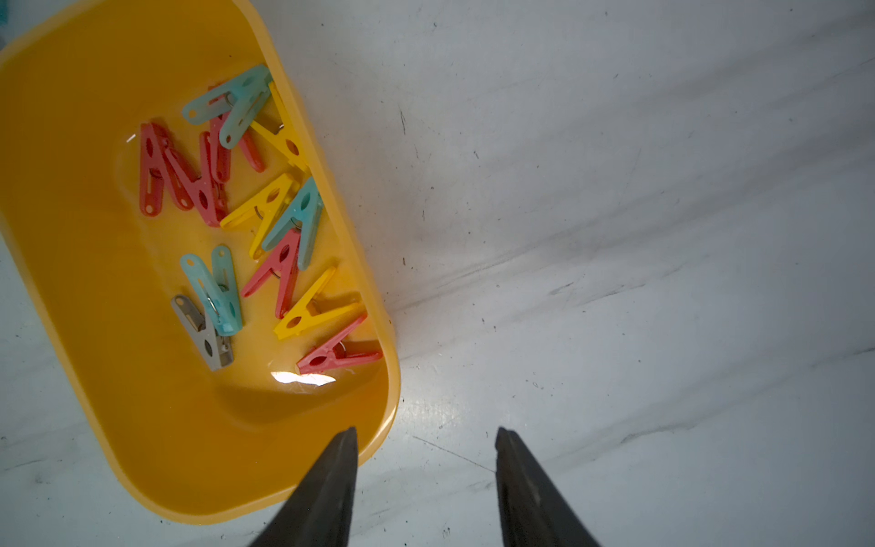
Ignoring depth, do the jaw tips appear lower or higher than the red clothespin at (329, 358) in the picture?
lower

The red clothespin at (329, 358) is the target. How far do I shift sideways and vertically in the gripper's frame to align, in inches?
2.6 inches left and 2.0 inches down

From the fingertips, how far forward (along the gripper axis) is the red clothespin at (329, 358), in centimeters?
9.6 centimeters

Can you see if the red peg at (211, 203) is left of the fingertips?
yes

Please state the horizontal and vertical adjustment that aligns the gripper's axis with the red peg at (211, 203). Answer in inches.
5.6 inches left and 1.4 inches up

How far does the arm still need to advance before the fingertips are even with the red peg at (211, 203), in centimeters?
13.3 centimeters

